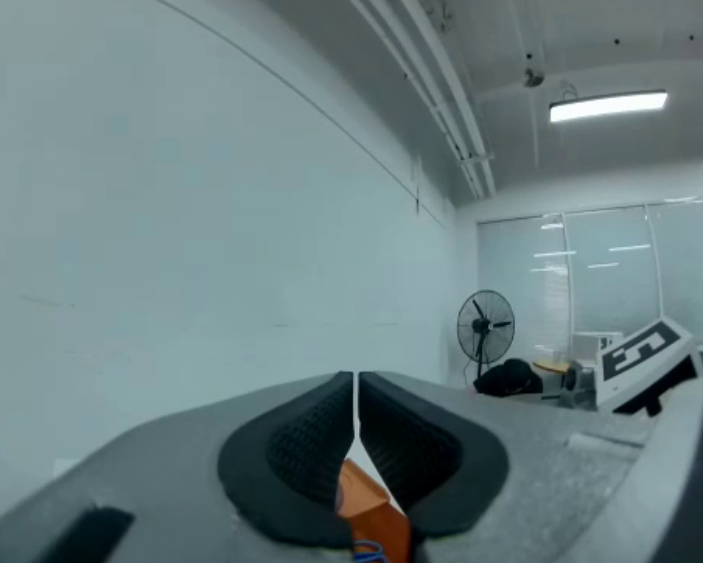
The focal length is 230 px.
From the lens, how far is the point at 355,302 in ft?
4.18

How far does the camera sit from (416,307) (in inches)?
76.05

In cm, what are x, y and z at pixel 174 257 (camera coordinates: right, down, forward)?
(-51.7, -6.2, 59.4)

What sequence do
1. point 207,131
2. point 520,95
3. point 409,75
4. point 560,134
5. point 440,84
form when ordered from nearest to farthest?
1. point 207,131
2. point 409,75
3. point 440,84
4. point 520,95
5. point 560,134

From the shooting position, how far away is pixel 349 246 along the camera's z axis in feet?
4.08

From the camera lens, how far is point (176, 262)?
0.60 meters

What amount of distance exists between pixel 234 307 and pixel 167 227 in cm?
32.9

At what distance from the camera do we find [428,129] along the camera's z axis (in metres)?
2.43

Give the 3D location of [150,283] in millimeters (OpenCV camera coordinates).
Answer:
(-558, 17, 539)

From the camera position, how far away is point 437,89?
4.386 feet

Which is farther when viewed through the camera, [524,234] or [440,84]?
[524,234]

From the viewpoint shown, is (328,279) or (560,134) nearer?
(328,279)

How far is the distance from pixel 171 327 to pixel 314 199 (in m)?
0.78

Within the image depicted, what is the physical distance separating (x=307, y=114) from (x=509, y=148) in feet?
10.61

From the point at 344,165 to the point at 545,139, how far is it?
3.27 metres

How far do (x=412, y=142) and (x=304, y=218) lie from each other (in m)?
1.72

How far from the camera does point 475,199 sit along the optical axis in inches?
117.97

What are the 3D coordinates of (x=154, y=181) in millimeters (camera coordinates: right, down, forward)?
(-572, -278, 526)

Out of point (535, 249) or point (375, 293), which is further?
point (535, 249)

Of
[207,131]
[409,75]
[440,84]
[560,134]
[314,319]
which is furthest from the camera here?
[560,134]

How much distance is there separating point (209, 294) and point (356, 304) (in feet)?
2.55

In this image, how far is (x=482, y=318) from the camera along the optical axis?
2.44 meters

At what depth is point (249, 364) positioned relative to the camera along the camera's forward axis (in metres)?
0.79
